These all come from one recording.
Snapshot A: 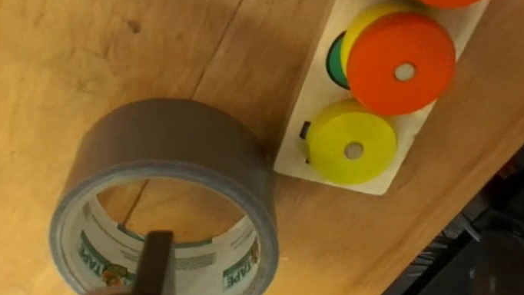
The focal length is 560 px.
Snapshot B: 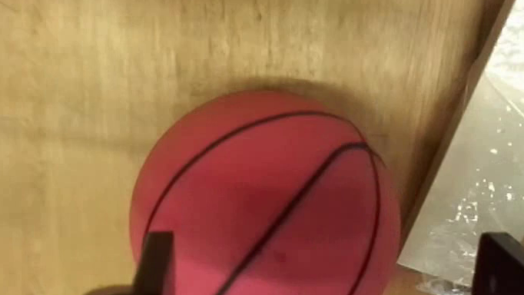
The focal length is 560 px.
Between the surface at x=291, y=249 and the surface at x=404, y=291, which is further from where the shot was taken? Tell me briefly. The surface at x=404, y=291 is the more distant one.
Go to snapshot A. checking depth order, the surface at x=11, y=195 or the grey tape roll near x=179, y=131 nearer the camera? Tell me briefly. Going with the grey tape roll near x=179, y=131.
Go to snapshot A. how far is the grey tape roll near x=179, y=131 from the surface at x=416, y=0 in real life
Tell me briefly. It's about 9.9 cm.
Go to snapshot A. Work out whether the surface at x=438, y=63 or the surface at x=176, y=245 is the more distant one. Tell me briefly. The more distant is the surface at x=176, y=245.
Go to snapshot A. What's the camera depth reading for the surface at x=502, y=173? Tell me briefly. Approximately 46.1 cm.
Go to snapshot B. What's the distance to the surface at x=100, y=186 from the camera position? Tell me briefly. 31.8 cm or so.
